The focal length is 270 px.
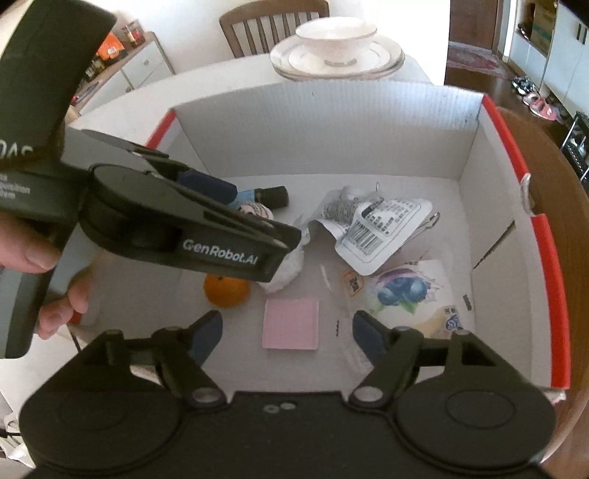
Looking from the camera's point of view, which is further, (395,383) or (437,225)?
(437,225)

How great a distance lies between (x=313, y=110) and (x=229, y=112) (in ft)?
0.248

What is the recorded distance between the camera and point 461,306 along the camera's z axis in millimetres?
189

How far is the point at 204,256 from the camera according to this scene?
0.101 metres

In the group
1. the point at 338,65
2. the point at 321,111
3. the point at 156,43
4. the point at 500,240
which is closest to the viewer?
the point at 500,240

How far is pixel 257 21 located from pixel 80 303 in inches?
47.51

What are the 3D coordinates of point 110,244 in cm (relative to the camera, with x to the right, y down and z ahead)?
(-6.0, -0.2, 7.8)

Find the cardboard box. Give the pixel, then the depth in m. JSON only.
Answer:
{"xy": [331, 140], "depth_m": 0.236}

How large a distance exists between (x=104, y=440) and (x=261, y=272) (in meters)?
0.096

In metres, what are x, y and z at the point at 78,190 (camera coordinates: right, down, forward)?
(-0.071, -0.021, 0.071)

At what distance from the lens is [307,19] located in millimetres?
770

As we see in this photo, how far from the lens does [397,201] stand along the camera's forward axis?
0.595 ft

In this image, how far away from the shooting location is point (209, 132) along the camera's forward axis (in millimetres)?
245

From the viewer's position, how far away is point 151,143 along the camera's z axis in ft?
0.671

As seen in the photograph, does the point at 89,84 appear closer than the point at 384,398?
No

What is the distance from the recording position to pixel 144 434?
0.128 feet

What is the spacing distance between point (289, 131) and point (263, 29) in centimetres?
102.8

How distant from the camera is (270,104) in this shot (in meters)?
0.211
